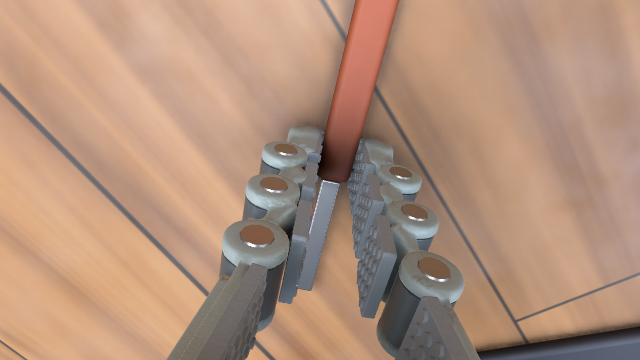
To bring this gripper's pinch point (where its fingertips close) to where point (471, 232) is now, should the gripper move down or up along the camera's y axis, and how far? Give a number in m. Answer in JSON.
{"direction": "down", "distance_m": 0.023}

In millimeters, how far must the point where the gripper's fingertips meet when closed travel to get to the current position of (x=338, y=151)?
14

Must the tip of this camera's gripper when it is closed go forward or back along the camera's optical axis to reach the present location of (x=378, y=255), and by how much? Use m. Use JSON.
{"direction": "back", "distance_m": 0.049}

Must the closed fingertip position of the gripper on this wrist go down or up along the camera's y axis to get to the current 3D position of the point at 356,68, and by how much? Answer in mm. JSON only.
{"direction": "up", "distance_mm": 39}

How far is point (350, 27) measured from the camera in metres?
0.139

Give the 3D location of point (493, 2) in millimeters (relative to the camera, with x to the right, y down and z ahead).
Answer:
(58, -59, 138)

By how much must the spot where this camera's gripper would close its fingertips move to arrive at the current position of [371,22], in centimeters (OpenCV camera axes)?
(1.1, -5.2, -1.4)

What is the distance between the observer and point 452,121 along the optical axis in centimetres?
15.7

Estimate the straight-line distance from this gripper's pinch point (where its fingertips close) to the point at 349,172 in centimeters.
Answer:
1.5

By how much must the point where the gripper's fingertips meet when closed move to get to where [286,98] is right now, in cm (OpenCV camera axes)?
(-1.8, -3.1, 0.6)

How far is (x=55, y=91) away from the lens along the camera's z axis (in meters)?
0.158

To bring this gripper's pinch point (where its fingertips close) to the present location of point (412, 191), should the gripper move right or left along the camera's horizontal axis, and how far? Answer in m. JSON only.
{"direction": "right", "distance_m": 0.024}

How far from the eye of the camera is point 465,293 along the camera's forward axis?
197 mm

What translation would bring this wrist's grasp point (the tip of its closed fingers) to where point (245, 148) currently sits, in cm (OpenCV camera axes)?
(-3.6, -1.3, 1.6)

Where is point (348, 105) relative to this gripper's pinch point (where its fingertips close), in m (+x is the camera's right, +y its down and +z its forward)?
(0.005, -0.027, 0.000)

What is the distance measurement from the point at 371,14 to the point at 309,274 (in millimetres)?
114

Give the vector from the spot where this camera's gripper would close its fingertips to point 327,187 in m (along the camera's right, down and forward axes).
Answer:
(-0.003, 0.003, 0.018)

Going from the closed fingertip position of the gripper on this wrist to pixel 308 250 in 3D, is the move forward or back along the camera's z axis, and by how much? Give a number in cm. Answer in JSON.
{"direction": "forward", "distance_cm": 3.3}
